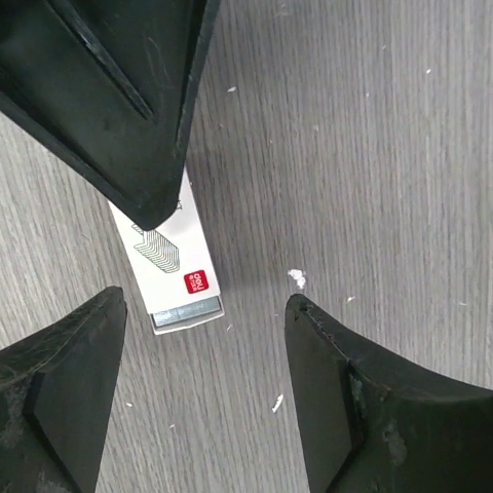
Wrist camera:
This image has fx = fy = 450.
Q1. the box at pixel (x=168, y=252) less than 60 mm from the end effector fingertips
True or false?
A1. true

